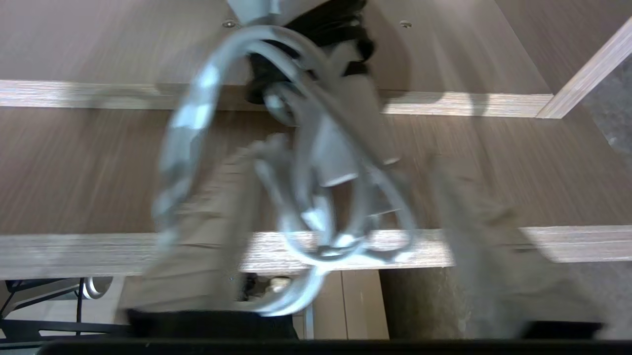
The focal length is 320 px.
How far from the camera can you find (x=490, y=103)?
0.590 feet

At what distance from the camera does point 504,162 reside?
0.170m

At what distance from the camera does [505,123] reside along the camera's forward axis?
0.182 meters

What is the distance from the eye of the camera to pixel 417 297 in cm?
66.3

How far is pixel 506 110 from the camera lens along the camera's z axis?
18.0 cm

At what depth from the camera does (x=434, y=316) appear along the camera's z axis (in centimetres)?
60.0

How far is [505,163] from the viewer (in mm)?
170

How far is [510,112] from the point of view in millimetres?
181
